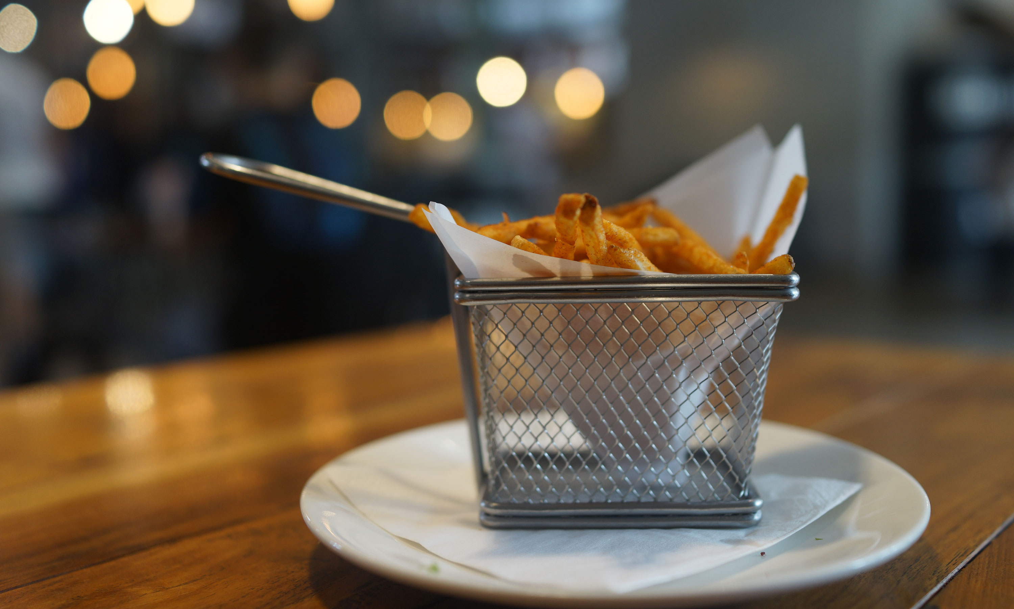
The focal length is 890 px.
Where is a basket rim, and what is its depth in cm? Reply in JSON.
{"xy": [627, 288], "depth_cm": 26.1}
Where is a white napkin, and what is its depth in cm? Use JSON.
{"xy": [571, 551], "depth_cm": 24.7}
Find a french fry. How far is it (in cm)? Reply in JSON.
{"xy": [779, 221], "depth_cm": 30.0}
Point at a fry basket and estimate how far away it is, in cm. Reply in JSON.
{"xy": [598, 384], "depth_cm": 27.9}
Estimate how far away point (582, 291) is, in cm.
26.2
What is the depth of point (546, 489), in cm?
28.2
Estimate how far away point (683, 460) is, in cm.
28.6
